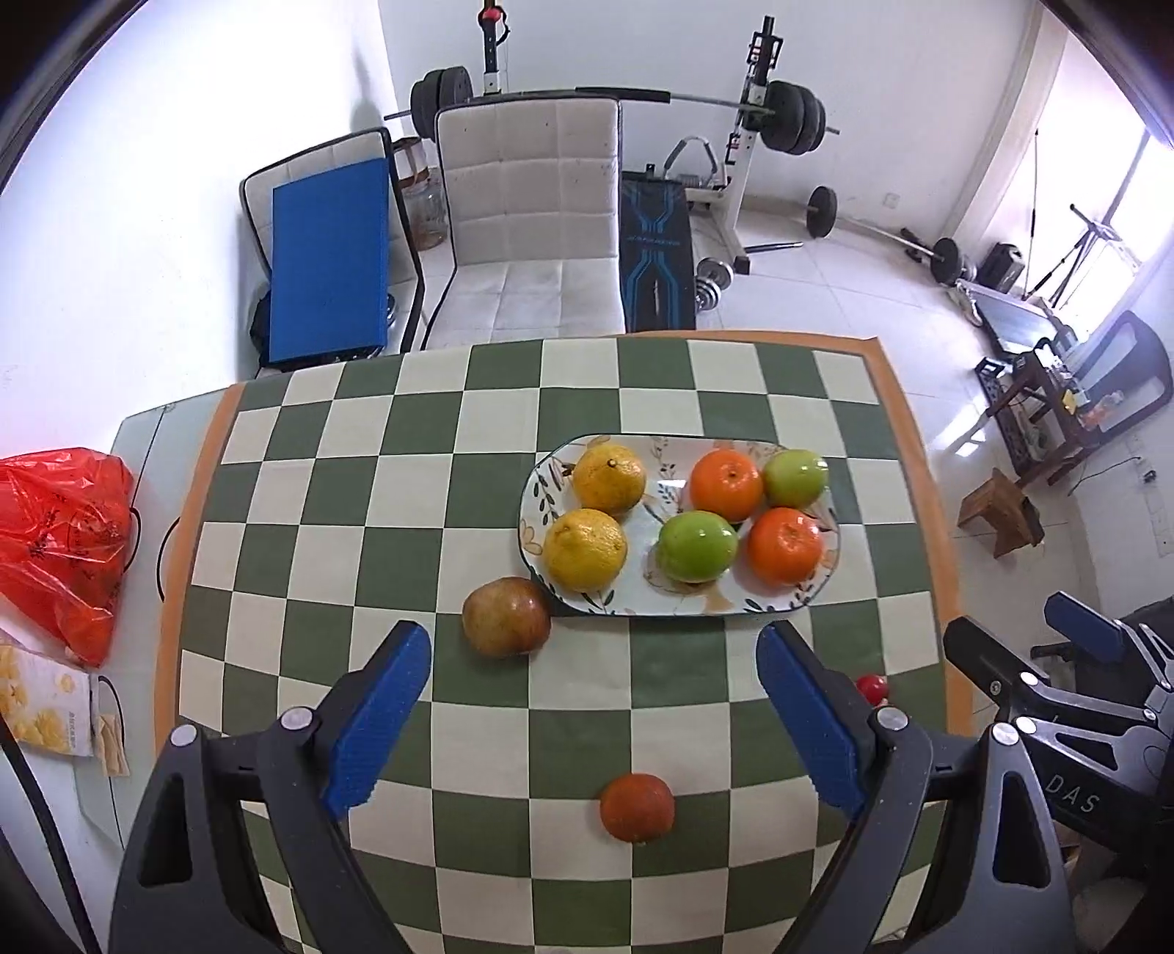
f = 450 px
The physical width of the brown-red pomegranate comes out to 63 millimeters.
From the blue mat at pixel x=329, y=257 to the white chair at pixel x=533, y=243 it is 471 millimeters.
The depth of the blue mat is 730 millimeters.
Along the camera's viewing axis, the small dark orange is 248 millimeters out.
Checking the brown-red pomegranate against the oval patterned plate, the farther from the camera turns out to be the oval patterned plate.
